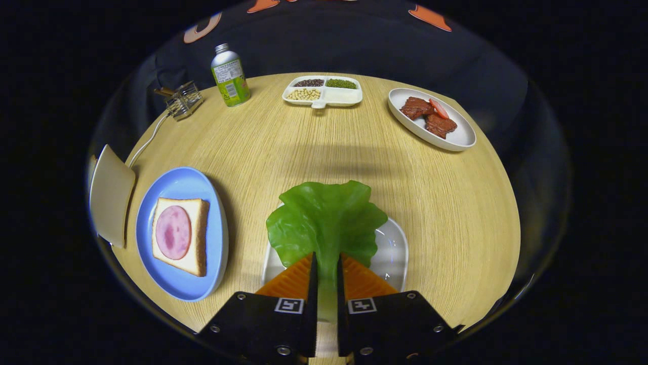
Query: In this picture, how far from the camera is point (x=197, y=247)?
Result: roughly 0.130 meters
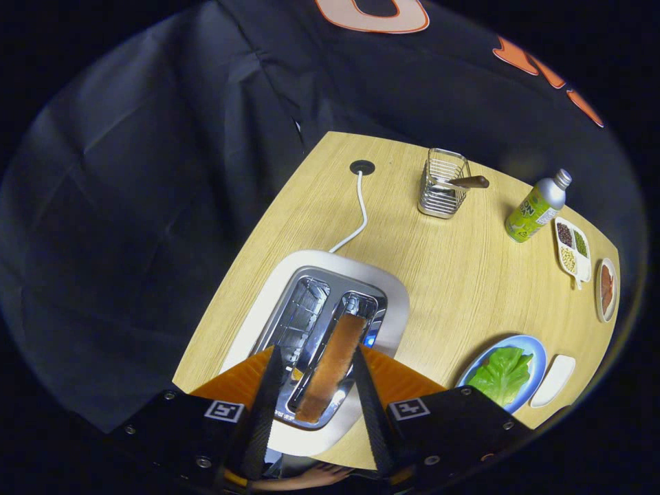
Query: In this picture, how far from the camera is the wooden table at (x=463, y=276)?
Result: roughly 0.330 meters
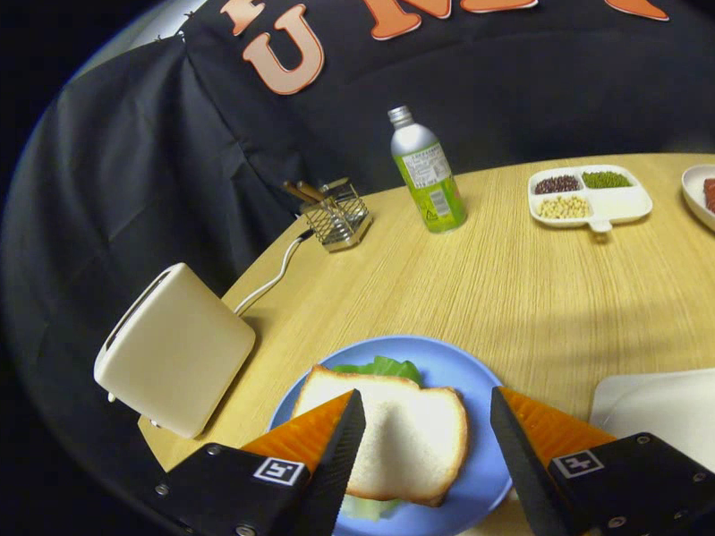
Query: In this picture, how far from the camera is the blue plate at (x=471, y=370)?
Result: roughly 0.182 meters
